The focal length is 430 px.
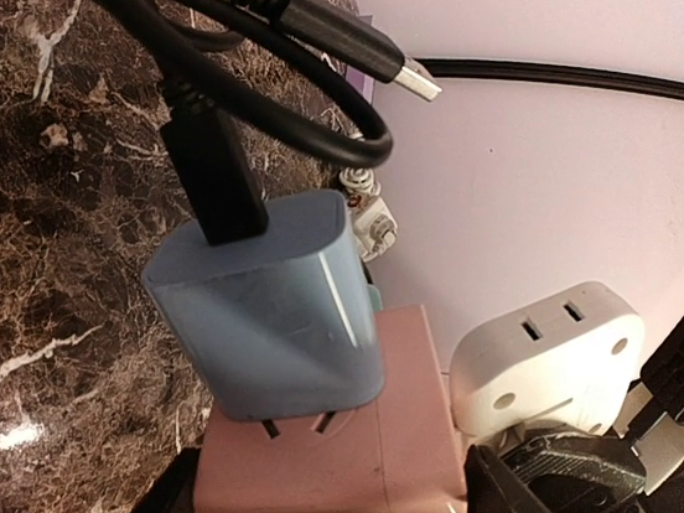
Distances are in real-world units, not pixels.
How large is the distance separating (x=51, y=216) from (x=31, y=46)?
7.7cm

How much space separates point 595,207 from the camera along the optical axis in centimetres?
71.2

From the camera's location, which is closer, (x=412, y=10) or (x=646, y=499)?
(x=646, y=499)

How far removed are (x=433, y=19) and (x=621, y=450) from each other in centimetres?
71.4

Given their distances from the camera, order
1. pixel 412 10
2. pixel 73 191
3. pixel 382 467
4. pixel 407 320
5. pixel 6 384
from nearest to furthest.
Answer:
pixel 382 467, pixel 407 320, pixel 6 384, pixel 73 191, pixel 412 10

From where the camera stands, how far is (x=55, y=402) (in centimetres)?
16.4

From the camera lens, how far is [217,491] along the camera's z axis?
0.235 feet

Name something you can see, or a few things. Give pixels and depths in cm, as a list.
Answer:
- white plug [548, 364]: 8.6 cm
- blue-grey plug [269, 321]: 7.4 cm
- socket [361, 457]: 7.6 cm

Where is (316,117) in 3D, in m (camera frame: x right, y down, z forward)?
(-0.030, -0.163, 0.481)

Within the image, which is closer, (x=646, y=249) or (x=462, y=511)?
(x=462, y=511)

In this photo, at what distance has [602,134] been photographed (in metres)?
0.715

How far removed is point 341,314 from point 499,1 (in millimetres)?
688

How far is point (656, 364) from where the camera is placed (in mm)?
145

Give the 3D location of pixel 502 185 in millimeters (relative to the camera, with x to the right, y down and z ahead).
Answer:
(305, -134, 762)

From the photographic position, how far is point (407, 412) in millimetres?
83

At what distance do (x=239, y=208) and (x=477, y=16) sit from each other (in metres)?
0.713

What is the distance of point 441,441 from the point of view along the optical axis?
3.00 inches

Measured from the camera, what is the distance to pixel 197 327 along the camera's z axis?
7.3 centimetres
